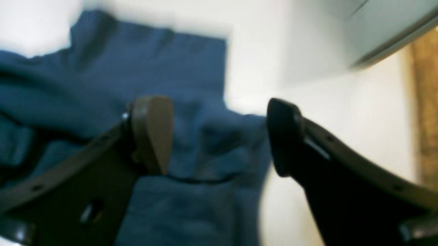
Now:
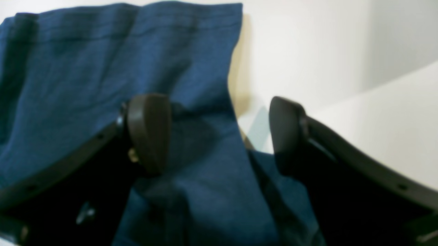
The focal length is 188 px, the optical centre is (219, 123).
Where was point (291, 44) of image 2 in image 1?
[246, 59]
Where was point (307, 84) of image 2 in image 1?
[253, 77]
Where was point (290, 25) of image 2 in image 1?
[245, 51]
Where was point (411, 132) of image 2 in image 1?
[303, 107]
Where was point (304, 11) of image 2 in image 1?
[251, 47]
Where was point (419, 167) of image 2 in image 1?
hidden
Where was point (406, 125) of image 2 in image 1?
[300, 104]
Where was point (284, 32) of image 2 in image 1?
[243, 53]
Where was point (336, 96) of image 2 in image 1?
[267, 85]
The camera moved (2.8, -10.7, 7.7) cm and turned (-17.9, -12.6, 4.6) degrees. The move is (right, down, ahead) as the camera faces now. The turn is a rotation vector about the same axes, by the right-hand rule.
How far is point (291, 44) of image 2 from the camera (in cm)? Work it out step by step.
In image 1: (246, 59)
Lens distortion: small
Corrected for the turn = (246, 59) rotated by (17.9, 12.6, -4.6) degrees = (291, -29)
Disparity in y = -29 - 44 = -73 px
Pixels from centre = -29 - 123 = -152 px
Depth = (focal length * move down - pixels from centre * move ahead) / disparity = (188 * (-10.7) - (-152) * 7.7) / (-73) = (-2011.6 - (-1170.4)) / (-73) = -841.2 / (-73) = 11.5 cm
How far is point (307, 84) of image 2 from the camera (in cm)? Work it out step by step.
In image 1: (253, 77)
Lens distortion: small
Corrected for the turn = (253, 77) rotated by (17.9, 12.6, -4.6) degrees = (300, -5)
Disparity in y = -5 - 84 = -89 px
Pixels from centre = -5 - 123 = -128 px
Depth = (focal length * move down - pixels from centre * move ahead) / disparity = (188 * (-10.7) - (-128) * 7.7) / (-89) = (-2011.6 - (-985.6)) / (-89) = -1026 / (-89) = 11.5 cm
